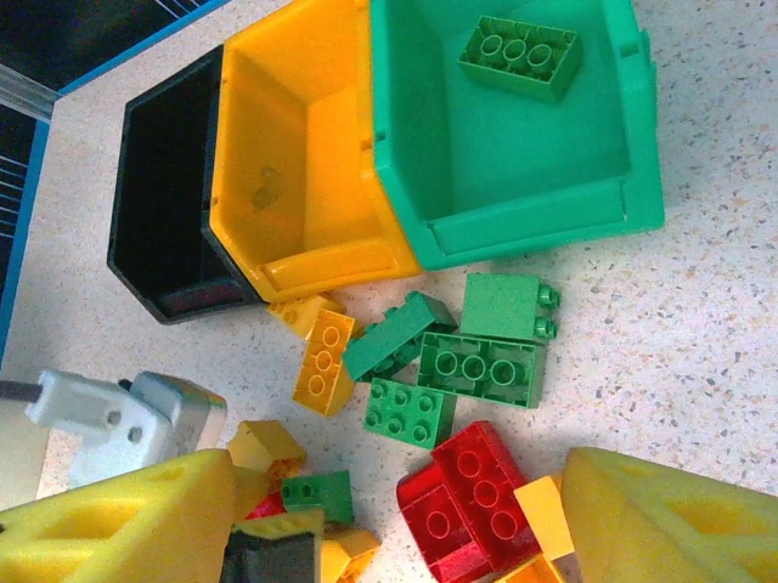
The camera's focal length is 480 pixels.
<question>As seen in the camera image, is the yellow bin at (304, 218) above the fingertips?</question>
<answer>Yes.</answer>
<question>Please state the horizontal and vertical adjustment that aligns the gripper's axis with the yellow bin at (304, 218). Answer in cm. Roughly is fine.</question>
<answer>To center the yellow bin at (304, 218) on the tool axis, the gripper moves 7cm left and 3cm down.</answer>
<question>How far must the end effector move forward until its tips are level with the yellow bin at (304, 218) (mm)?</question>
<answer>280mm along the approach axis.</answer>
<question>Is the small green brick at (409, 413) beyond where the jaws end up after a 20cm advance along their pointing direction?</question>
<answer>no</answer>
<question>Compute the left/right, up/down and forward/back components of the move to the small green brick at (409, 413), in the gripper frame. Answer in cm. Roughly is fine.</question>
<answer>Move the gripper 1cm right, 11cm down and 14cm forward.</answer>
